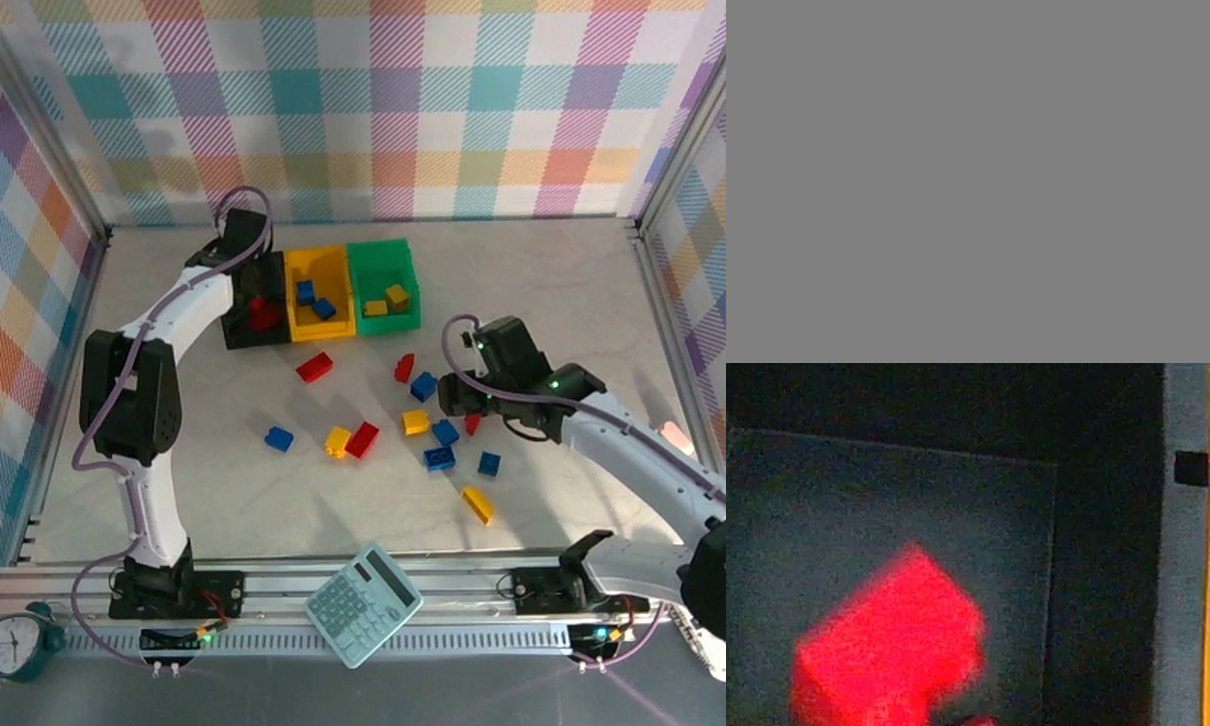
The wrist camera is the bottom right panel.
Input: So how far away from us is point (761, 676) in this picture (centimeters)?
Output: Around 19.3 cm
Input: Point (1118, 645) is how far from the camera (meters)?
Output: Around 0.150 m
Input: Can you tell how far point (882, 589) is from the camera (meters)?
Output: Around 0.202 m
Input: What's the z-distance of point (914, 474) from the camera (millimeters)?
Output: Around 210 mm
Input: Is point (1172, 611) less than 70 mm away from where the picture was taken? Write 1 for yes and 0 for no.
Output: 0
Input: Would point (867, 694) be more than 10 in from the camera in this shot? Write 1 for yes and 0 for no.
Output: 0
